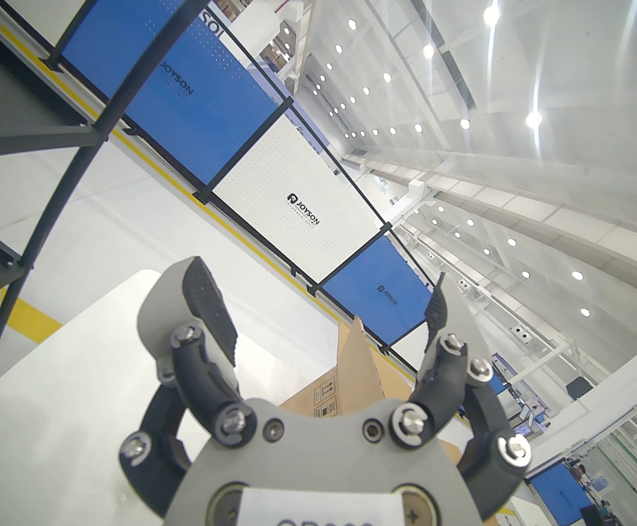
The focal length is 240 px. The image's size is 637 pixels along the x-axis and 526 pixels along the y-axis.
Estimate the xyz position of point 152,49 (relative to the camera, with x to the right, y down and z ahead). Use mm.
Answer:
(-253, -311, 318)

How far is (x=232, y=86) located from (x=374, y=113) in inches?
416.03

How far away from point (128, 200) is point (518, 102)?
9.081 m

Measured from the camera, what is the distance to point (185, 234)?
5.341ft

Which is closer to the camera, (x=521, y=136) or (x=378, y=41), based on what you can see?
(x=521, y=136)

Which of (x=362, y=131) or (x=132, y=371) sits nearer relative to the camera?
(x=132, y=371)

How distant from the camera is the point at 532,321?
7.801 meters

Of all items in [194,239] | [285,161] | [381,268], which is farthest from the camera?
[381,268]

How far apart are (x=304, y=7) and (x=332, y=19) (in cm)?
114.2

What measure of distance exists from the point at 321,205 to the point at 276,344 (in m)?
1.358

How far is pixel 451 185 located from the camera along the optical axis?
32.674 feet

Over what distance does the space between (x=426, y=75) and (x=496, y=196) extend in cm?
496.3

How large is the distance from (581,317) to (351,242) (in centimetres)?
942.3

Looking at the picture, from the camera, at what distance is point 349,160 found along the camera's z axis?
32.402 feet

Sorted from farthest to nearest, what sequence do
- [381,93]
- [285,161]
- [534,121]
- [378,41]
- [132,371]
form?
[381,93] → [378,41] → [534,121] → [285,161] → [132,371]

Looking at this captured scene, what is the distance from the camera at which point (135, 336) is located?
1.141ft

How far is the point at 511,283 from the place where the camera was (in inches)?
347.19

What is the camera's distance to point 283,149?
203.6cm

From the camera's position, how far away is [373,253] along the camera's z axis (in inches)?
104.88

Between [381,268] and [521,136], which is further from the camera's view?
[521,136]

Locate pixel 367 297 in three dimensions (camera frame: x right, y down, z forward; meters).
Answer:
(0.522, 0.421, 2.933)

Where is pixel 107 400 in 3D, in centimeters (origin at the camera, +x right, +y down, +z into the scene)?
(-26.6, 16.7, 27.0)

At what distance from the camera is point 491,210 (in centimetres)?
899.7
